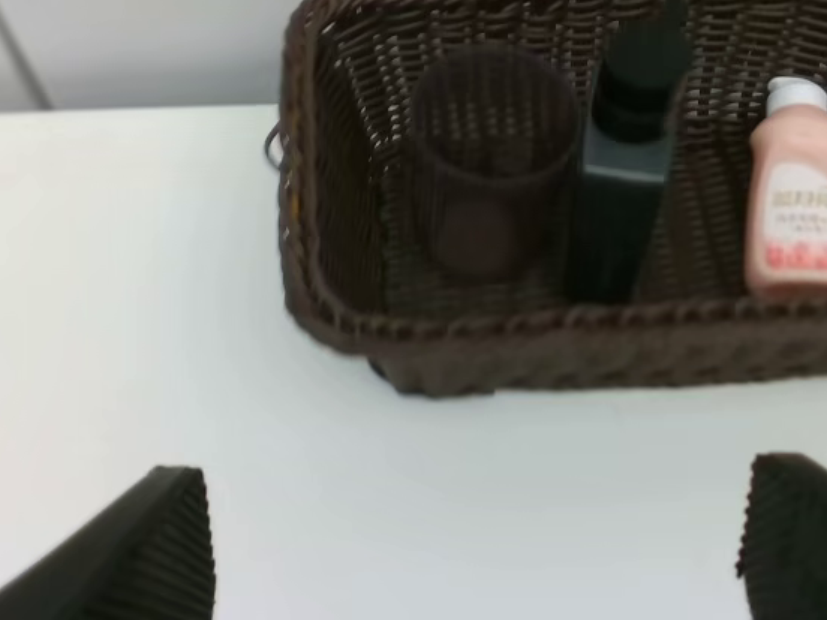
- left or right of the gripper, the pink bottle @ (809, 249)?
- Right
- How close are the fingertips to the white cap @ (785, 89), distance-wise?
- 0.389 meters
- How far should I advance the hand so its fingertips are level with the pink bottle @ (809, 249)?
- 0.265 meters
